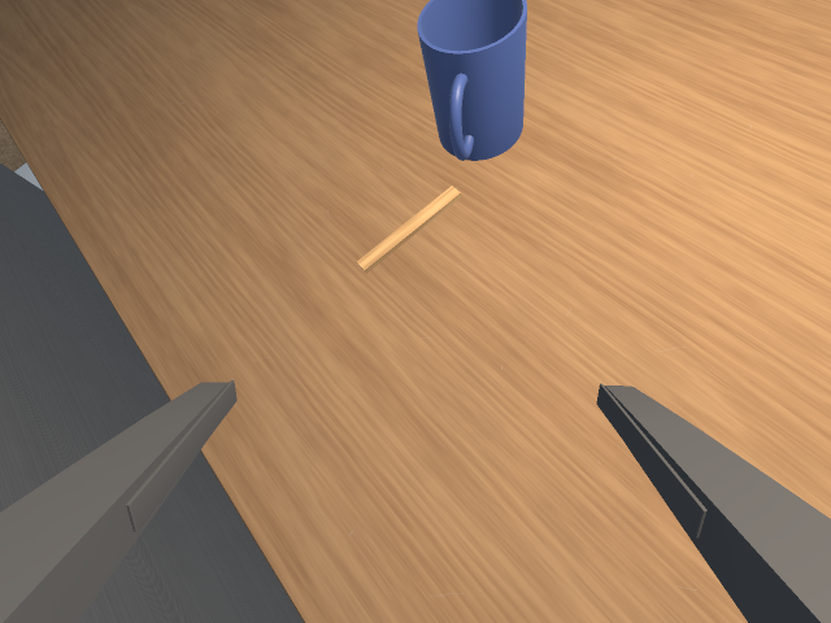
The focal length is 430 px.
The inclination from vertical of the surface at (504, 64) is 0 degrees.
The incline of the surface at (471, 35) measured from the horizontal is 90 degrees.
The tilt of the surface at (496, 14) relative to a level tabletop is 90 degrees.
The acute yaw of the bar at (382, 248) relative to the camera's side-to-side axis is 39 degrees.
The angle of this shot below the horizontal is 64 degrees.
